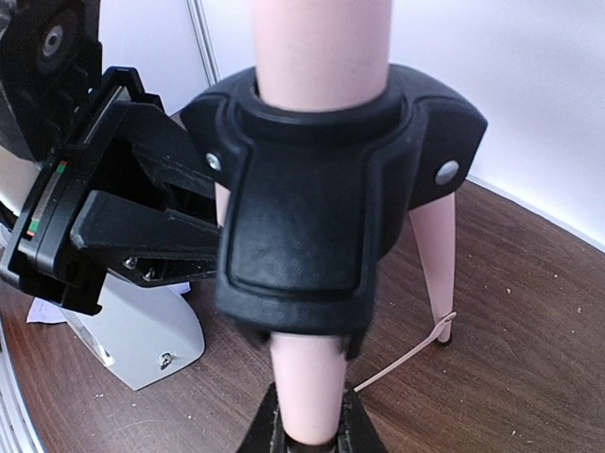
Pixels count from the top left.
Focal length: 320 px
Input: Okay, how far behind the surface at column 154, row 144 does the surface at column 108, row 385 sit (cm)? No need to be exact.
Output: Roughly 20 cm
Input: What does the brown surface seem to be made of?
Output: It seems to be made of wood or a wood-look material.
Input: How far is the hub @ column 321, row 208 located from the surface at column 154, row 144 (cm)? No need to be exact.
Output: Roughly 9 cm
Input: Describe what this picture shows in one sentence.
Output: A close view of a stand with pale pink legs and a large black joint, with black and white robot parts to the left and a brown surface below.
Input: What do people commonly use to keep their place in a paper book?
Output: A bookmark
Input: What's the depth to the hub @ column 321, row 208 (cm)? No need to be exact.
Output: Roughly 4 cm
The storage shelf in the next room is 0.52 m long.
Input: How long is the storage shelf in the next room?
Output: 0.52 m
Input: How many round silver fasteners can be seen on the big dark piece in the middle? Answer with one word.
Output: Two
